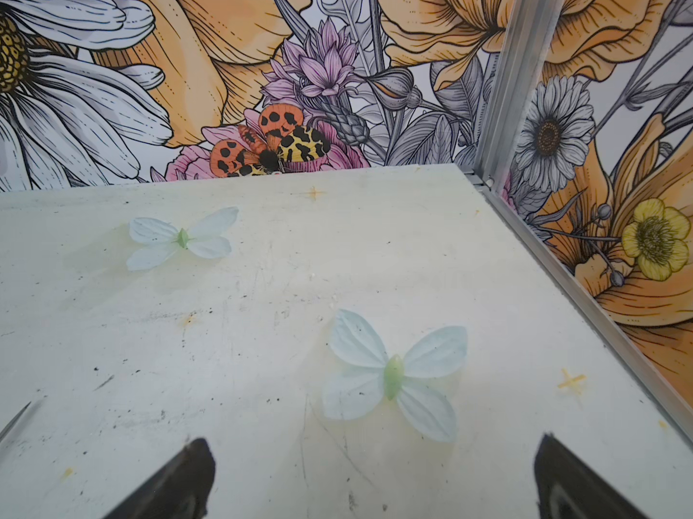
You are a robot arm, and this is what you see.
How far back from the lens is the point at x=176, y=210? 36 cm, roughly.
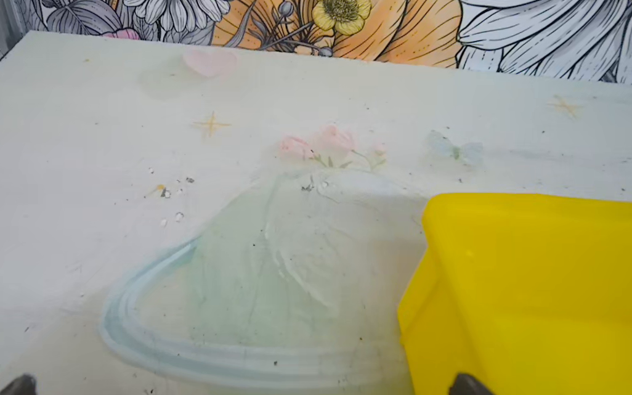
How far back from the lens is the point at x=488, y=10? 44 cm, roughly.
